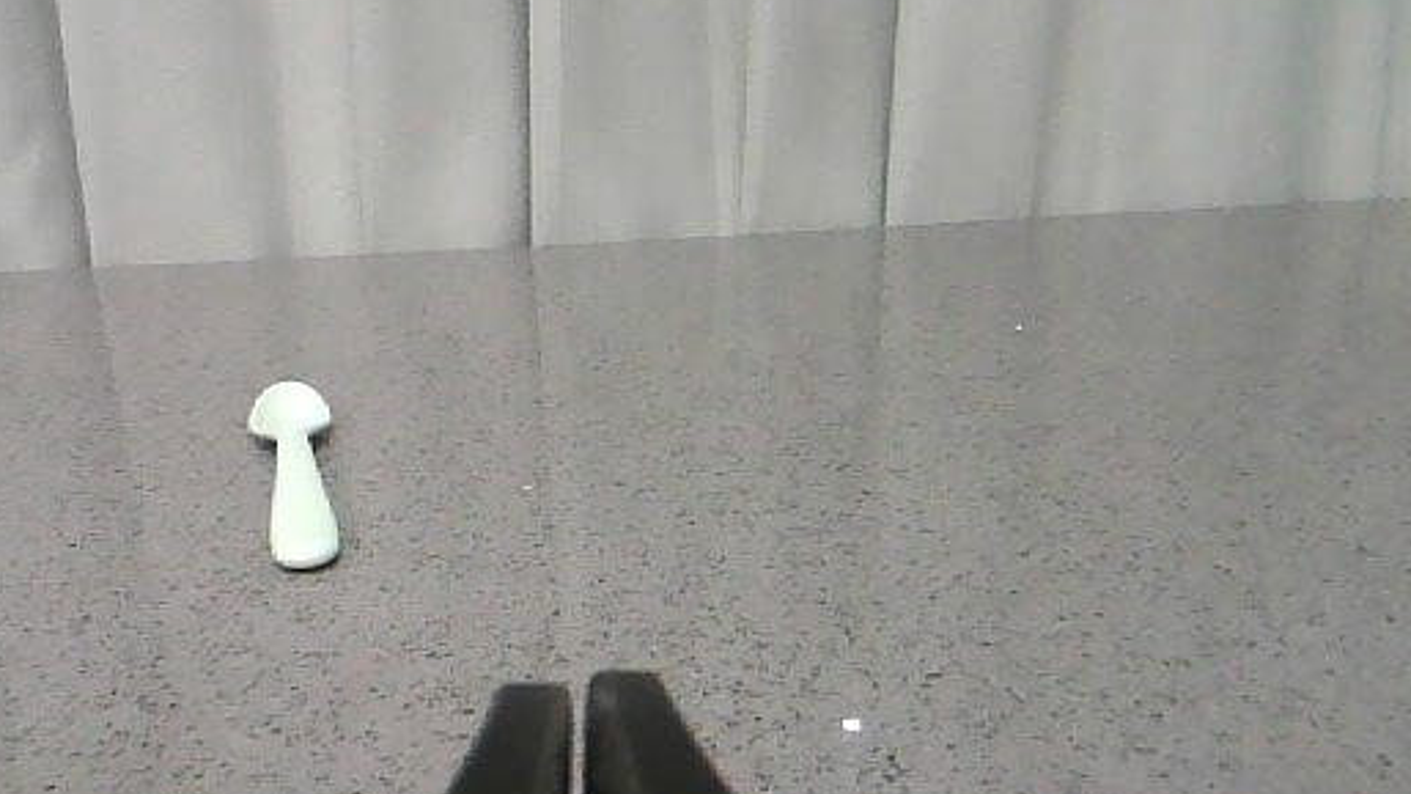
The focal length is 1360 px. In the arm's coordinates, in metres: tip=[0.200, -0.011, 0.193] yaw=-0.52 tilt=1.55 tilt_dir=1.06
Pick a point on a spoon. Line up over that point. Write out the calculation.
Spoon: at (295, 473)
Where the gripper would land: below the picture
Offset right in the picture ≈ -0.099 m
Offset up in the picture ≈ 0.343 m
Picture right, in the arm's axes = (cos(yaw), sin(yaw)) = (cos(-0.52), sin(-0.52)) = (0.868, -0.497)
Picture up, in the arm's axes = (-sin(yaw), cos(yaw)) = (0.497, 0.868)
Move = offset right × picture right + offset up × picture up = -0.099 × (0.868, -0.497) + 0.343 × (0.497, 0.868) = (0.085, 0.347) m
Goal = tip + move = (0.200, -0.011) + (0.085, 0.347) = (0.285, 0.336) m
Length of the move = √(0.085² + 0.347²) = 0.357 m
Lined up already (within 0.02 m)? 0.357 ≥ 0.02, so no
